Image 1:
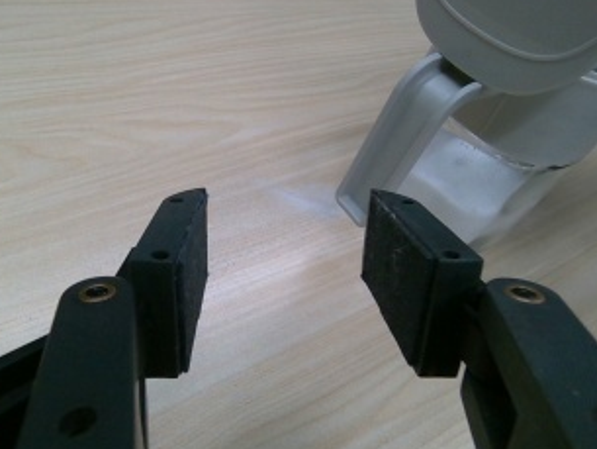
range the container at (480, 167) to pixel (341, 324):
9.1 cm
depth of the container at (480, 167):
19.2 cm
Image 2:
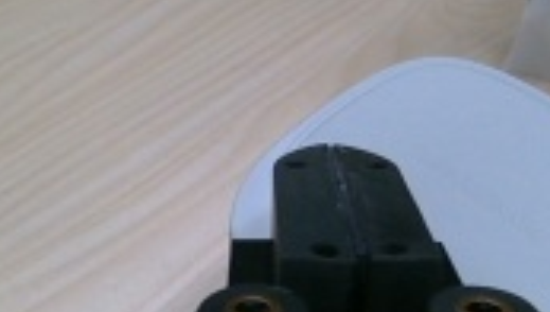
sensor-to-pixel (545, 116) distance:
13.6 cm
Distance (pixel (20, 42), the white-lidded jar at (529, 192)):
28.0 cm
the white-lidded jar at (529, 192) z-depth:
12.1 cm
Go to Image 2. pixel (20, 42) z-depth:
33.8 cm
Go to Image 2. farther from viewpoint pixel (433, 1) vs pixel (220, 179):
Pixel (433, 1)
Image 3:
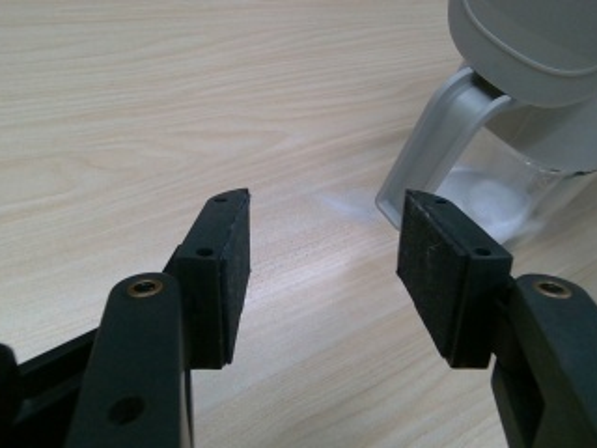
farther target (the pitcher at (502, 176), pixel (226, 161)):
Pixel (226, 161)
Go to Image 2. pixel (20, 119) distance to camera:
30.2 cm
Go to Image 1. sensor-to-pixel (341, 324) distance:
18.4 cm
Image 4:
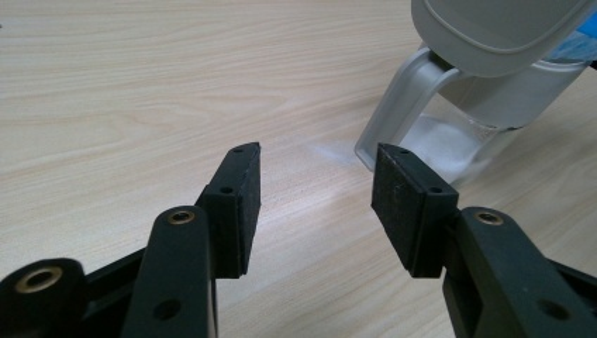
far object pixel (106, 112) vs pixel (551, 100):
Pixel (106, 112)
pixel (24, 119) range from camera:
19.0 cm
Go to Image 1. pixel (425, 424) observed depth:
16.6 cm
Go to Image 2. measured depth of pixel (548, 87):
34.1 cm
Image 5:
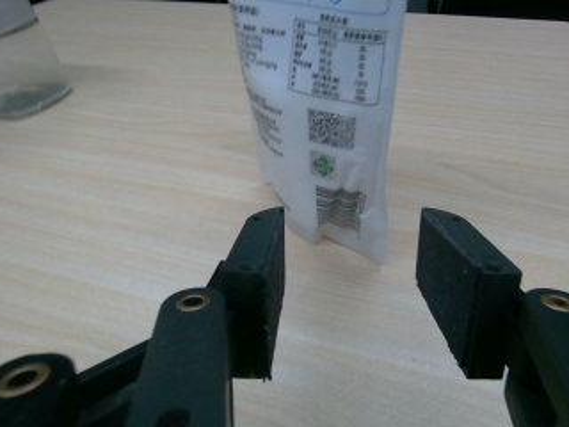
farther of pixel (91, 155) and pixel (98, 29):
Pixel (98, 29)
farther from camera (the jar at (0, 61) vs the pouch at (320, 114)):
The jar
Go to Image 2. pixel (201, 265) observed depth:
25.7 cm
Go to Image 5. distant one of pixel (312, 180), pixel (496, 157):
Pixel (496, 157)
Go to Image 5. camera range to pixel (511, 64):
36.4 cm
